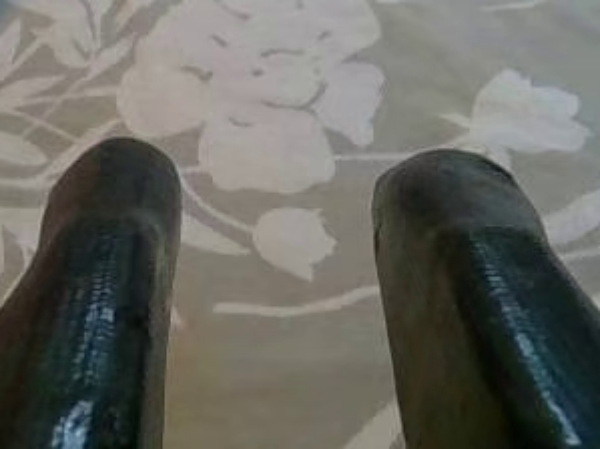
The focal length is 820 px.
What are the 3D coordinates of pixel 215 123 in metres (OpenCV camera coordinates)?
(-0.032, -0.039, 0.303)

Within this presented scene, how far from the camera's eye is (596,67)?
0.318 meters

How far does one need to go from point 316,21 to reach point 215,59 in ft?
0.148

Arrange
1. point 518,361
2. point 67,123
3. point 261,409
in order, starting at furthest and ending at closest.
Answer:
point 67,123, point 261,409, point 518,361

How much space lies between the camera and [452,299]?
7.3 cm

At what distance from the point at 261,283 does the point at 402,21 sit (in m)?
0.128

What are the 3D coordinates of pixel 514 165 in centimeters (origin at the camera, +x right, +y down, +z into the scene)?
(7.7, -2.2, 29.7)

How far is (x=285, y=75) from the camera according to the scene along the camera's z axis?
0.314 metres

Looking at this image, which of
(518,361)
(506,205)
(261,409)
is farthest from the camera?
(261,409)

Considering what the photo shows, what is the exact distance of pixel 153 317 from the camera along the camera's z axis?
7.2 cm

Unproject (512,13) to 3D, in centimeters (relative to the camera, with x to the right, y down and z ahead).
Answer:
(8.6, -8.7, 33.1)

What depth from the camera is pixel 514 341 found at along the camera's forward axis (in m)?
0.066

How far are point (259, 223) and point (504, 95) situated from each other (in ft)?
0.353

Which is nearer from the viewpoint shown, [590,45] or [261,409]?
[261,409]

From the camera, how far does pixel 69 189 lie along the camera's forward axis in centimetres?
9.1

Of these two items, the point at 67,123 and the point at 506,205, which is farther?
the point at 67,123

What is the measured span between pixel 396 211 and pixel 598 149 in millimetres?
228

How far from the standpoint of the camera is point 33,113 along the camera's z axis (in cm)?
30.3

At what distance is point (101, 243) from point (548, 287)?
4.0 cm

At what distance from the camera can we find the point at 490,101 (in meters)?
0.310

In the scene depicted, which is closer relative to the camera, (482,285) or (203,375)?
(482,285)

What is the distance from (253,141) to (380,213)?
199 millimetres

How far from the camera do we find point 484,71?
1.038ft
